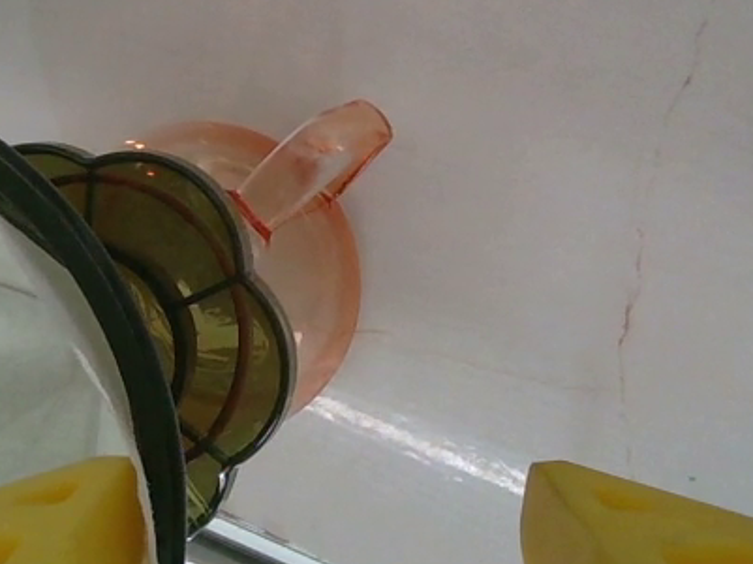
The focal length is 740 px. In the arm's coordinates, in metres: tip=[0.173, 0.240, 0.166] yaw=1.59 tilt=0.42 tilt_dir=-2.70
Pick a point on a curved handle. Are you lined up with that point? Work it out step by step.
Curved handle: pixel (335, 145)
Spot straight below the gripper: (416, 293)
Offset right in the image ≈ -0.016 m
Offset up in the image ≈ 0.047 m
Image right, in the arm's axes = (cos(yaw), sin(yaw)) = (cos(1.59), sin(1.59)) = (-0.019, 1.000)
Image up, in the arm's axes = (-sin(yaw), cos(yaw)) = (-1.000, -0.019)
Move = offset right × image right + offset up × image up = -0.016 × (-0.019, 1.000) + 0.047 × (-1.000, -0.019) = (-0.047, -0.017) m
Target = tip + move = (0.173, 0.240) + (-0.047, -0.017) = (0.126, 0.223) m
Length of the move = √((-0.047)² + (-0.017)²) = 0.050 m
Lined up (within 0.02 m)? 0.050 ≥ 0.02, so no
